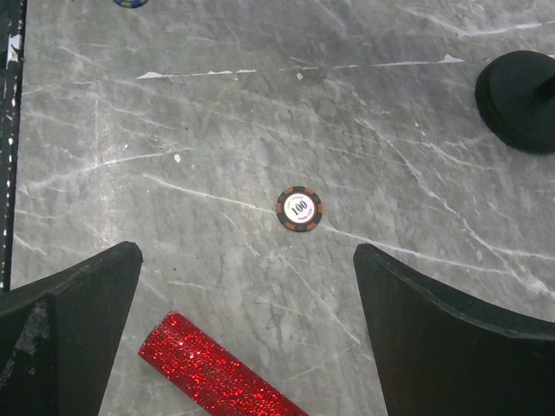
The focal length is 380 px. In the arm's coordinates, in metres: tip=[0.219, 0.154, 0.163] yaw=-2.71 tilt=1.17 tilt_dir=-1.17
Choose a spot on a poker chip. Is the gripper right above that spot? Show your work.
Poker chip: at (298, 208)
Where the gripper would land: (234, 288)
Gap right in the picture ≈ 0.053 m
Gap up in the picture ≈ 0.068 m
Picture right, in the arm's axes = (cos(yaw), sin(yaw)) = (cos(-2.71), sin(-2.71)) = (-0.908, -0.418)
Picture up, in the arm's axes = (-sin(yaw), cos(yaw)) = (0.418, -0.908)
Move = gap right · picture right + gap up · picture up = 0.053 · (-0.908, -0.418) + 0.068 · (0.418, -0.908) = (-0.020, -0.084) m
New position = tip + move = (0.219, 0.154) + (-0.020, -0.084) = (0.199, 0.070) m
Length of the move = √((-0.020)² + (-0.084)²) = 0.086 m
Lined up (within 0.02 m)? 0.086 ≥ 0.02, so no
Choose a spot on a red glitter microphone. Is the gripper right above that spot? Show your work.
Red glitter microphone: at (222, 385)
Where the gripper would land: (234, 288)
Gap right in the picture ≈ -0.006 m
Gap up in the picture ≈ -0.066 m
Picture right, in the arm's axes = (cos(yaw), sin(yaw)) = (cos(-2.71), sin(-2.71)) = (-0.908, -0.418)
Picture up, in the arm's axes = (-sin(yaw), cos(yaw)) = (0.418, -0.908)
Move = gap right · picture right + gap up · picture up = -0.006 · (-0.908, -0.418) + (-0.066) · (0.418, -0.908) = (-0.022, 0.062) m
New position = tip + move = (0.219, 0.154) + (-0.022, 0.062) = (0.197, 0.216) m
Length of the move = √((-0.022)² + 0.062²) = 0.066 m
Lined up (within 0.02 m)? 0.066 ≥ 0.02, so no
